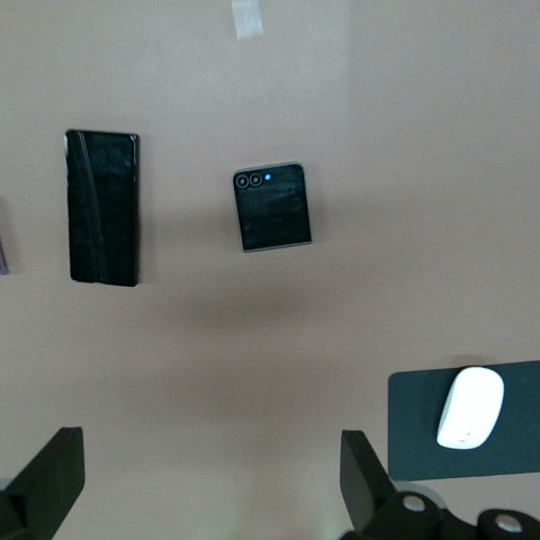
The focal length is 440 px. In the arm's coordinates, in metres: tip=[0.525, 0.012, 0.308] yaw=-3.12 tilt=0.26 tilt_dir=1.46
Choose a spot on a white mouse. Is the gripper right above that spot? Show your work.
White mouse: pixel (474, 404)
Where the gripper would land: (240, 235)
Error right in the picture: about 0.265 m
Error up in the picture: about -0.197 m
Picture right, in the arm's axes = (cos(yaw), sin(yaw)) = (cos(-3.12), sin(-3.12)) = (-1.000, -0.022)
Picture up, in the arm's axes = (-sin(yaw), cos(yaw)) = (0.022, -1.000)
Move = error right * picture right + error up * picture up = 0.265 * (-1.000, -0.022) + (-0.197) * (0.022, -1.000) = (-0.269, 0.191) m
New position = tip + move = (0.525, 0.012) + (-0.269, 0.191) = (0.256, 0.203) m
Distance to move = sqrt((-0.269)^2 + 0.191^2) = 0.330 m
Lined up (within 0.02 m)? 0.330 >= 0.02, so no
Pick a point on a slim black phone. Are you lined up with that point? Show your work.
Slim black phone: pixel (104, 160)
Where the gripper would land: (240, 235)
Error right in the picture: about -0.132 m
Error up in the picture: about 0.077 m
Picture right, in the arm's axes = (cos(yaw), sin(yaw)) = (cos(-3.12), sin(-3.12)) = (-1.000, -0.022)
Picture up, in the arm's axes = (-sin(yaw), cos(yaw)) = (0.022, -1.000)
Move = error right * picture right + error up * picture up = -0.132 * (-1.000, -0.022) + 0.077 * (0.022, -1.000) = (0.134, -0.074) m
New position = tip + move = (0.525, 0.012) + (0.134, -0.074) = (0.659, -0.062) m
Distance to move = sqrt(0.134^2 + (-0.074)^2) = 0.153 m
Lined up (within 0.02 m)? 0.153 >= 0.02, so no
